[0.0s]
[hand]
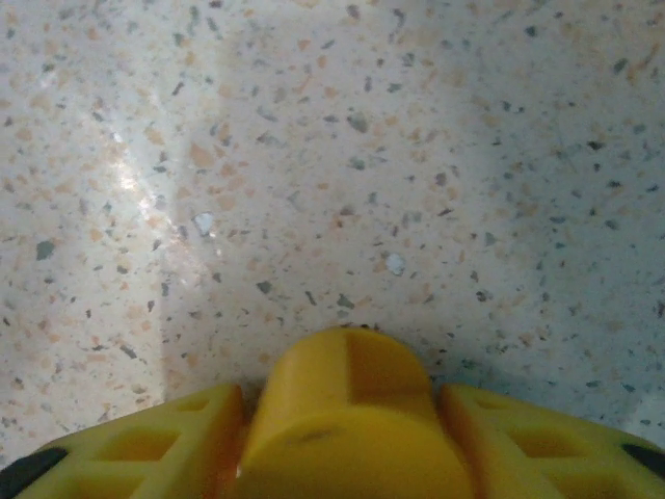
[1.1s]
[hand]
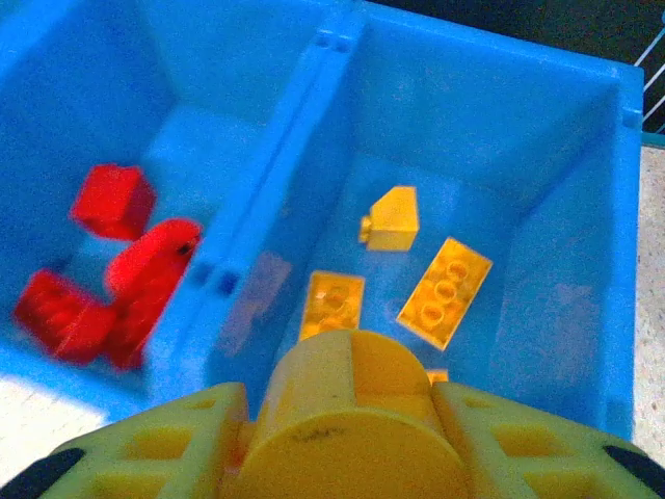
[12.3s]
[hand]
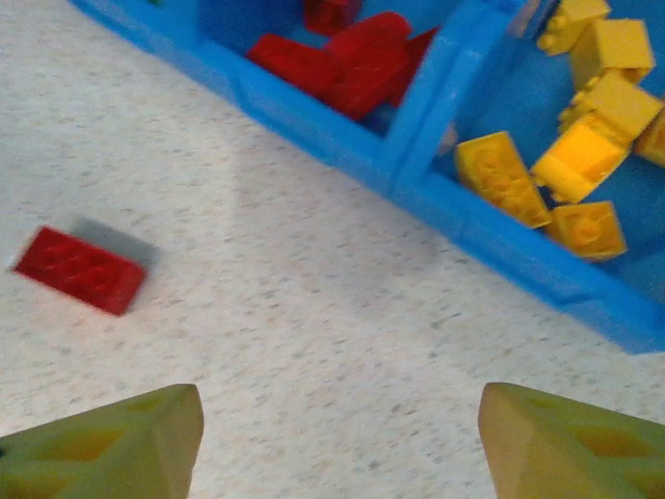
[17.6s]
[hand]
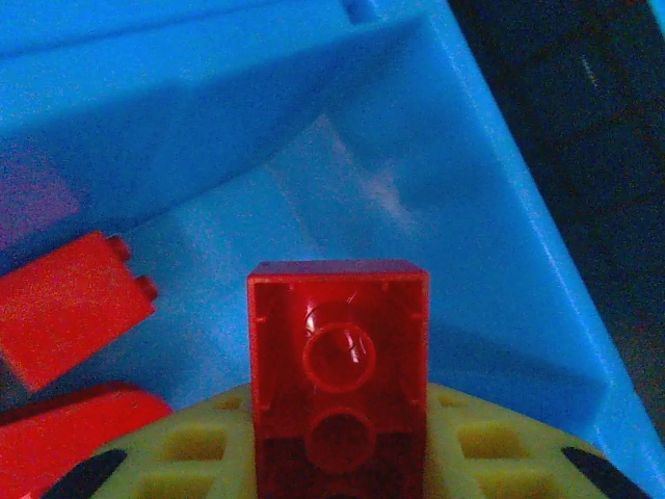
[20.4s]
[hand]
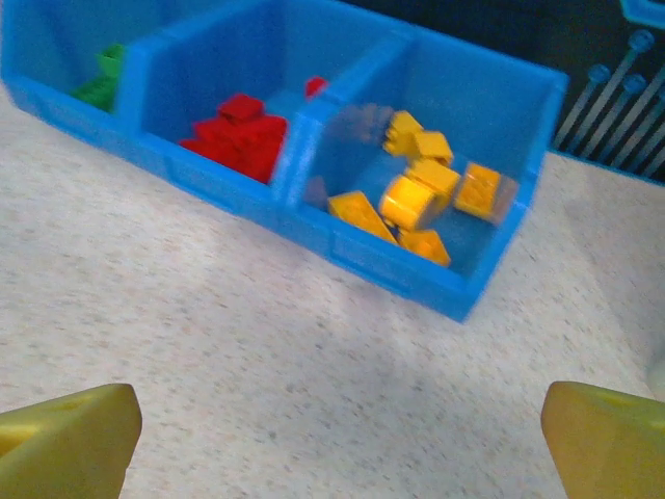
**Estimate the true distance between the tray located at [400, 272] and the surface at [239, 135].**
20.6 cm

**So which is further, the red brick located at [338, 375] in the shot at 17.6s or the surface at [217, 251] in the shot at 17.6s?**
The surface at [217, 251] in the shot at 17.6s

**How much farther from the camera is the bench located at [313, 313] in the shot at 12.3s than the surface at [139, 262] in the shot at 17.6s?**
8.4 cm

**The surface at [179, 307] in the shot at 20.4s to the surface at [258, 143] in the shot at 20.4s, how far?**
16.5 cm

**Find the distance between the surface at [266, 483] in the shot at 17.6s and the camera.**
7.0 cm

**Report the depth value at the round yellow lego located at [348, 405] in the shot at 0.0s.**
6.5 cm

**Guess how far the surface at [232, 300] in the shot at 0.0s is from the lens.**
8.9 cm

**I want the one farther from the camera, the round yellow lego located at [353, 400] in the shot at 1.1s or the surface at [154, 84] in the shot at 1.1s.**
The surface at [154, 84] in the shot at 1.1s

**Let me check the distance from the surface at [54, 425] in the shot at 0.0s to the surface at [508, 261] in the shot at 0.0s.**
11.2 cm

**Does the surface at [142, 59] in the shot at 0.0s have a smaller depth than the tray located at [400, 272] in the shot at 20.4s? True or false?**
True

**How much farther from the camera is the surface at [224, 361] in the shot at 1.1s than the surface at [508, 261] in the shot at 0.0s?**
7.2 cm

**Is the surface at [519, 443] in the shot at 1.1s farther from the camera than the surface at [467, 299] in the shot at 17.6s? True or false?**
False

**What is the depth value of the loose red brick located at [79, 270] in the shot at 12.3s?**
23.1 cm

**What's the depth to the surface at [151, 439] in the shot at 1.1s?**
7.1 cm

